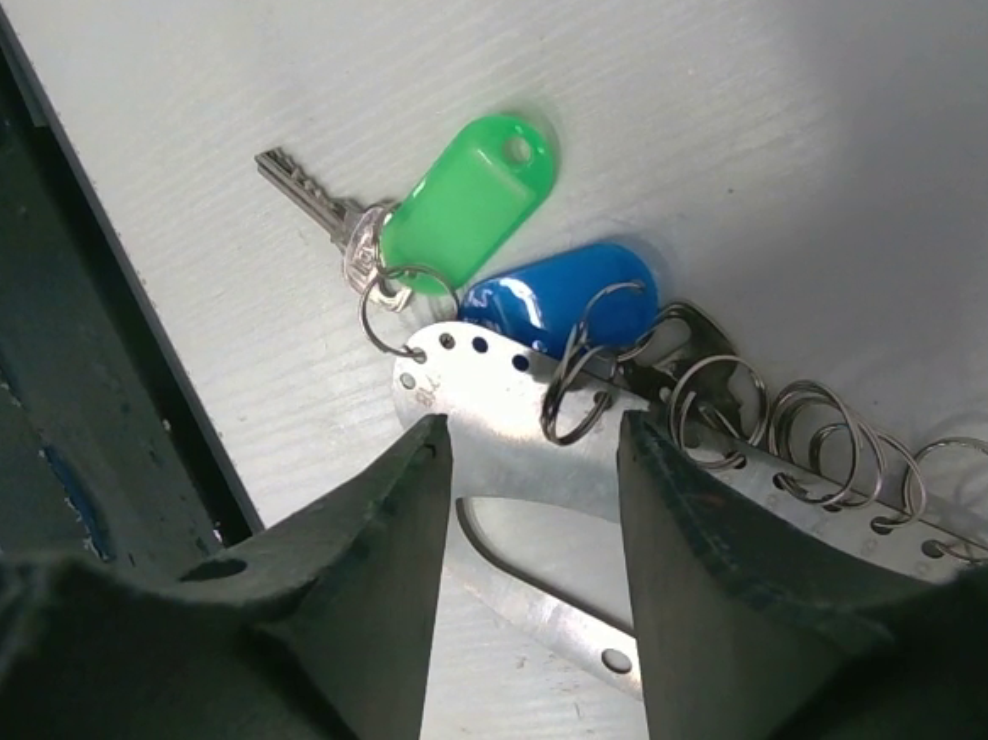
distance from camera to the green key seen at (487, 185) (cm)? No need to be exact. Somewhere near 16 centimeters.
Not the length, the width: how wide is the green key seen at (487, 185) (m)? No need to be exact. It measures about 0.02 meters.
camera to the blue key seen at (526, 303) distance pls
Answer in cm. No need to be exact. Approximately 16 centimeters.
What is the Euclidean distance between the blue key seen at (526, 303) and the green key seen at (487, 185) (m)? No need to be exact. roughly 0.03 meters
